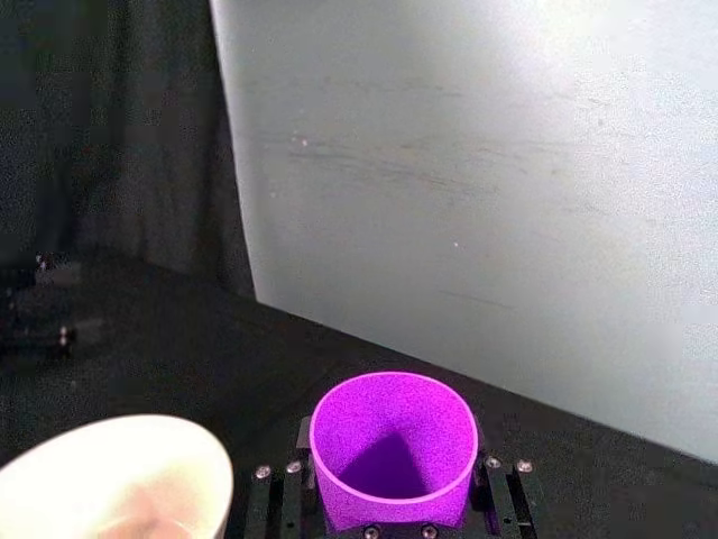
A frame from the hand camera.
If you measured straight from the bowl at column 111, row 476 to the cup at column 394, row 444 with a ruler, what would you get? Roughly is fine. 22 cm.
If you stretched a string from the point at column 199, row 337 straight to the point at column 680, row 67, how long would it be? Roughly is fine. 66 cm.
For this image, determine the depth of the point at column 331, row 262. Roughly is fine. 90 cm.
Is the cup at column 394, row 444 nearer than 11 cm to the camera or not? (yes/no) No.
What's the camera's distance to the point at column 692, row 475? Roughly is fine. 35 cm.
From where the camera stands, is the bowl at column 111, row 476 or the point at column 680, row 67 closer? The bowl at column 111, row 476.
